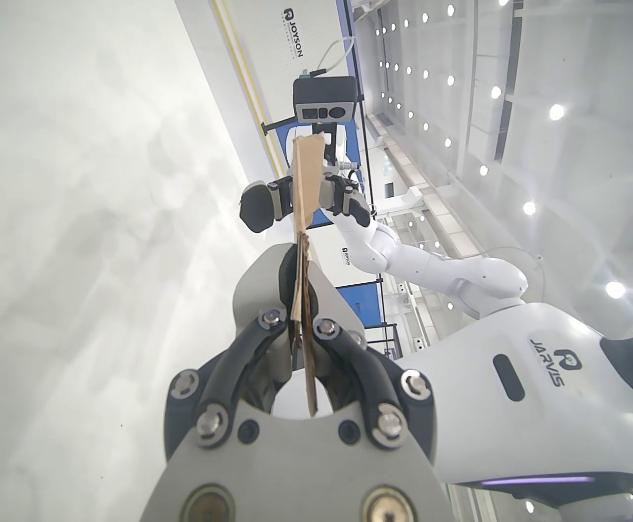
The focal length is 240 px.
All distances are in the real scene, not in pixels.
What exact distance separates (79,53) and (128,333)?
308mm

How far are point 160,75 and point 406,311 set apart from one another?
19.429 feet

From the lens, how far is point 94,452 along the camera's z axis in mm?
189

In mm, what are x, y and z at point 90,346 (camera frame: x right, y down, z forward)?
(-195, 75, 207)

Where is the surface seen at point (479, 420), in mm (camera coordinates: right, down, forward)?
(255, 224, 322)

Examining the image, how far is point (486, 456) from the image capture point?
303mm

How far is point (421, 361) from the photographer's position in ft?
1.441

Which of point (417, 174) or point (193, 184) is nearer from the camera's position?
point (193, 184)

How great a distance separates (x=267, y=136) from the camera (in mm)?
2916

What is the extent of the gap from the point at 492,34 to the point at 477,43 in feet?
1.113

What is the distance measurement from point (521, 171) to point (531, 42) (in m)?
1.803

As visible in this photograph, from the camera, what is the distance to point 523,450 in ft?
0.911

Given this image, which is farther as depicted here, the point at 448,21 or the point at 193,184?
the point at 448,21

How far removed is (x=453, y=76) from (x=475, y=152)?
5.150 feet

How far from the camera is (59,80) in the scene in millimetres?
201

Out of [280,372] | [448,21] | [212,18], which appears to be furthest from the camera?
[448,21]

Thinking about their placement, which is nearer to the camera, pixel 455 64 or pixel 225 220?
pixel 225 220

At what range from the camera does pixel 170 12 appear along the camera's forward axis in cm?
38.5

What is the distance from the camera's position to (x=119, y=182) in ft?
0.864

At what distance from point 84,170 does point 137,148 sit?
3.48 inches

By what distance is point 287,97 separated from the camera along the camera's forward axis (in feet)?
8.446

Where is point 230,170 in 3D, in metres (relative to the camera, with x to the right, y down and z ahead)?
(-0.168, -0.219, 0.544)

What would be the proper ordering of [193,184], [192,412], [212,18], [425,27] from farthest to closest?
1. [425,27]
2. [212,18]
3. [193,184]
4. [192,412]
